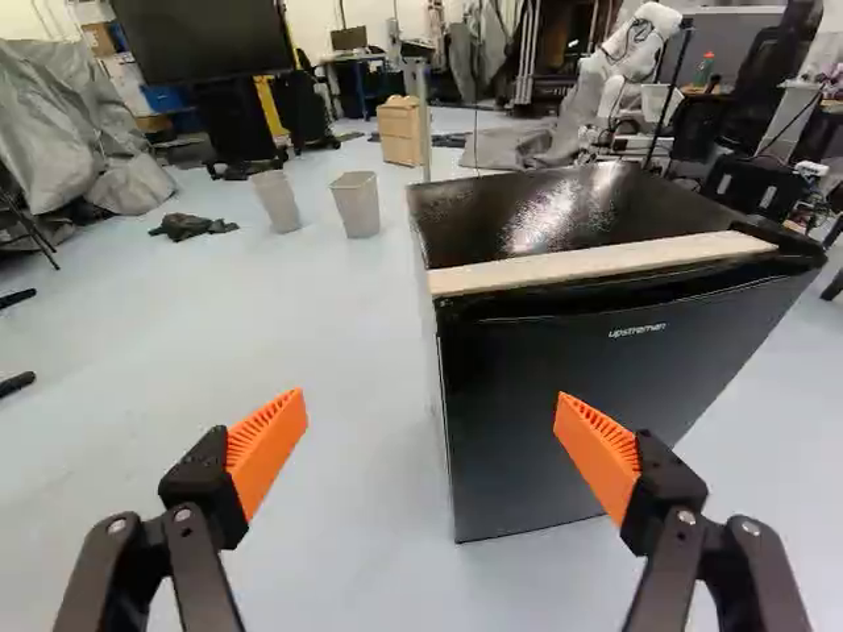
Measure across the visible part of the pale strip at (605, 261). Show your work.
Actual span ≈ 42.3 cm
Edge pixels: (428, 284), (764, 241)
Span in the image = √((764 − 428)² + (284 − 241)²) = 339 px
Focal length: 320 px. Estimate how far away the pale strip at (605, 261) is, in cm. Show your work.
Depth = focal length × actual span ÷ span in the image = 320 × 42.3 ÷ 339 = 39.9 cm
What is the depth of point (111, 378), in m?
1.384
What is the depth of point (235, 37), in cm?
272.4
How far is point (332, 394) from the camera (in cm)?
124.4
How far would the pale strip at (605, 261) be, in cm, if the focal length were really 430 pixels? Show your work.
Depth = focal length × actual span ÷ span in the image = 430 × 42.3 ÷ 339 = 53.7 cm
